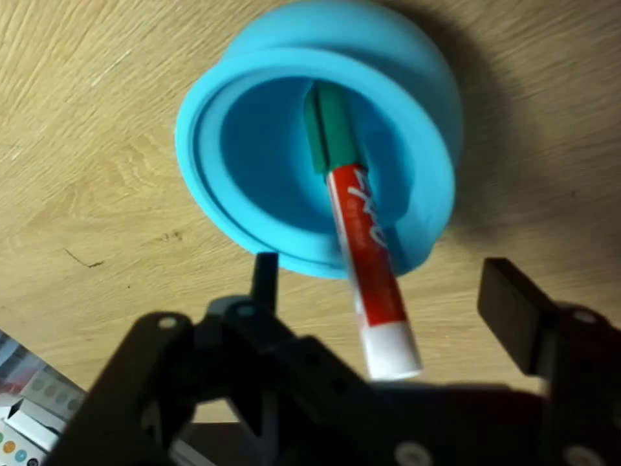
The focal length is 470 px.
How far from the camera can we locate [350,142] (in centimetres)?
18.5

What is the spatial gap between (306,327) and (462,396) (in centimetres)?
28.0

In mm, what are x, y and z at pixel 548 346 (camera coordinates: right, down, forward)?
(59, 28, 121)

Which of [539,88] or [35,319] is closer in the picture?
[539,88]

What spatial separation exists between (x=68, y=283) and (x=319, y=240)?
1.092ft

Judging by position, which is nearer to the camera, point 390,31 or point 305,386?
point 305,386

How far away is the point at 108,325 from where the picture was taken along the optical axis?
1.554 ft

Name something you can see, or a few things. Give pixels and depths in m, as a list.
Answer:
- marker (365,252): 0.170 m
- teal-blue bowl (199,145): 0.182 m

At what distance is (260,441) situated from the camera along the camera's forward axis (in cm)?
10.7

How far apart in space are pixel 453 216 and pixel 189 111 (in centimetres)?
15.3

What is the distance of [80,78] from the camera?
0.839 feet

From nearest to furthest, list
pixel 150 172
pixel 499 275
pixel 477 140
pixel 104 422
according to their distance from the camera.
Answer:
1. pixel 104 422
2. pixel 499 275
3. pixel 477 140
4. pixel 150 172

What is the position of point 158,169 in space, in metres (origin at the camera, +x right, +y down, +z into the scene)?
(-0.095, -0.040, 0.290)

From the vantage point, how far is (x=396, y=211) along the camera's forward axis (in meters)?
0.191

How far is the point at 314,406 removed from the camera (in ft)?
0.271

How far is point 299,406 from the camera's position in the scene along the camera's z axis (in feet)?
0.287

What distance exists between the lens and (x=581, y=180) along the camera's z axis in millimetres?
223

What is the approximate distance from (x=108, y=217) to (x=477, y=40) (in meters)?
0.270
